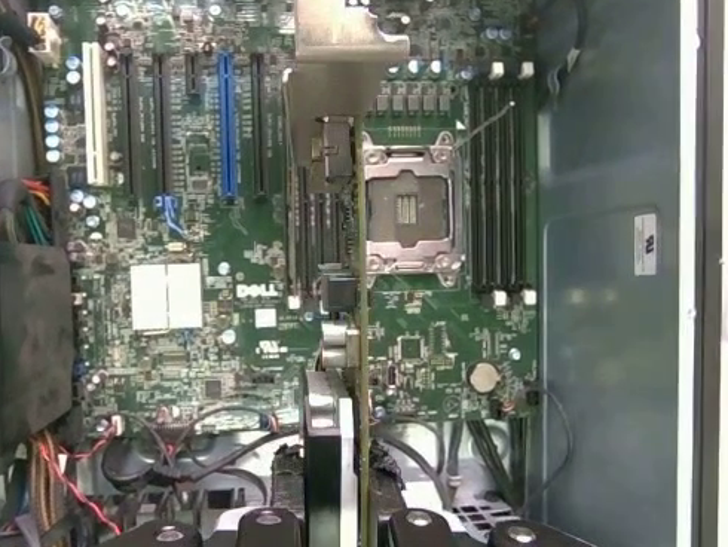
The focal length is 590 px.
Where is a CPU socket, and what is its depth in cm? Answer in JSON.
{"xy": [413, 183], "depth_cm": 38.5}
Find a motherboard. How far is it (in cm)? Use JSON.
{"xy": [198, 240], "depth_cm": 37.8}
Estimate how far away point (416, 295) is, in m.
0.39
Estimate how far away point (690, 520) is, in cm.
25.6
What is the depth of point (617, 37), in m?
0.30
